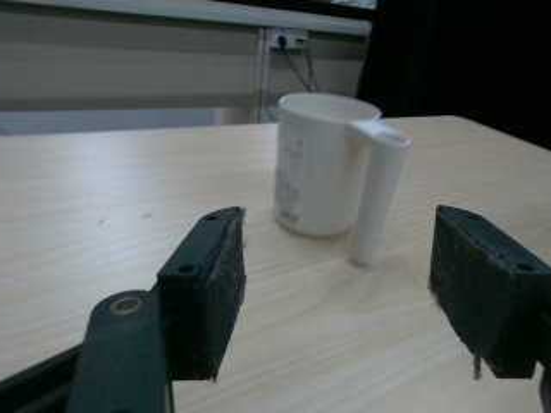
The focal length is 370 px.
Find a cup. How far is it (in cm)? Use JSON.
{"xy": [341, 150], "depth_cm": 24.9}
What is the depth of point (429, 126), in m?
0.63
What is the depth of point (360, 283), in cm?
24.9
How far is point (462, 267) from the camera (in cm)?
8.6
